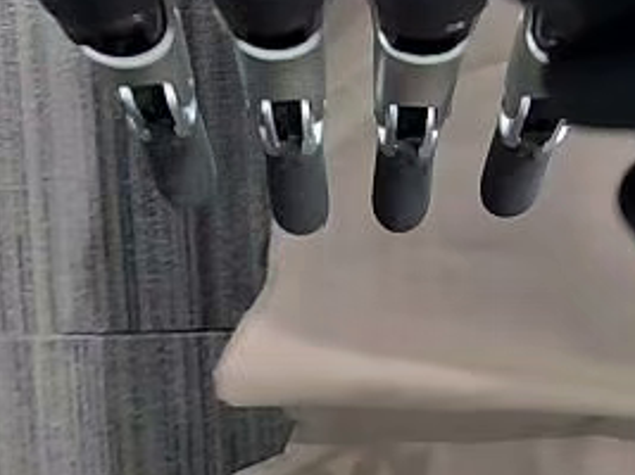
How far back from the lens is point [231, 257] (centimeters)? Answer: Estimated at 73.6 centimeters.
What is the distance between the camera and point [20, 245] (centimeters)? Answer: Roughly 70.1 centimeters from the viewpoint.
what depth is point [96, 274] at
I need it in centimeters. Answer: Point [96, 274] sits about 71.0 centimeters away.
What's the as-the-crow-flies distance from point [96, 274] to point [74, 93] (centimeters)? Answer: I'd say 16.8 centimeters.
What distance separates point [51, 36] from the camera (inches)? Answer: Point [51, 36] sits about 28.8 inches away.
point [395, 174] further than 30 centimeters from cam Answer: No.
